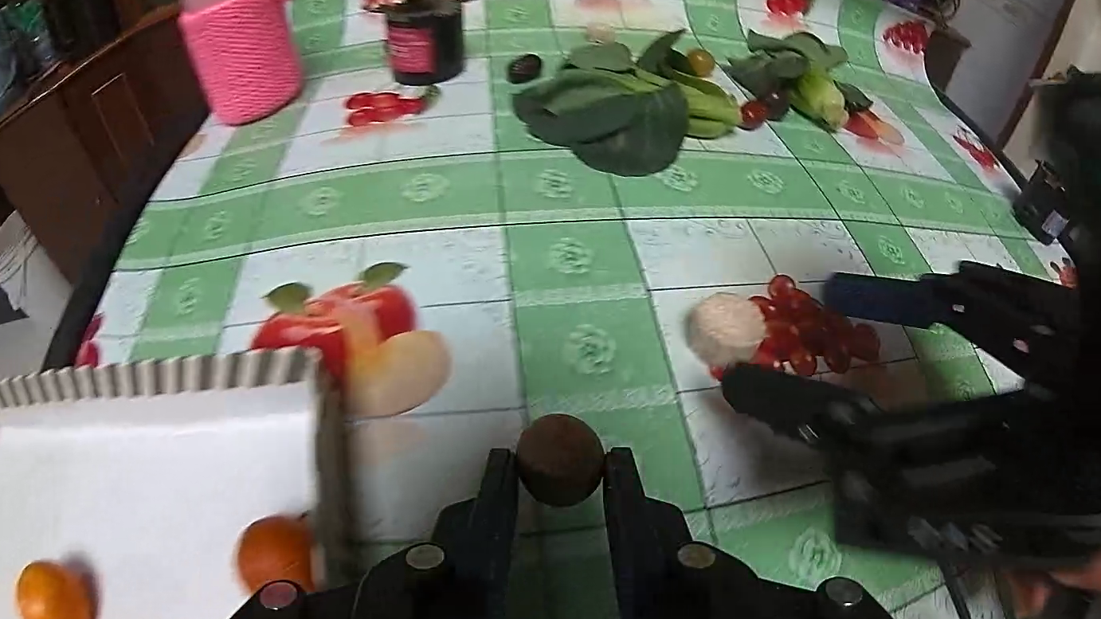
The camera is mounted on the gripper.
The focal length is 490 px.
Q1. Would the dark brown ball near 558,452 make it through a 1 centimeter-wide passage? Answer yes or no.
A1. no

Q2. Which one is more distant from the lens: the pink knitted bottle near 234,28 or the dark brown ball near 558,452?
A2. The pink knitted bottle.

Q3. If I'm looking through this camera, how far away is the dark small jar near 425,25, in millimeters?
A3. 275 millimeters or so.

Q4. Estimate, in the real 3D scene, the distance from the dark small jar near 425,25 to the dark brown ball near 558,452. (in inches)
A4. It's about 11.8 inches.

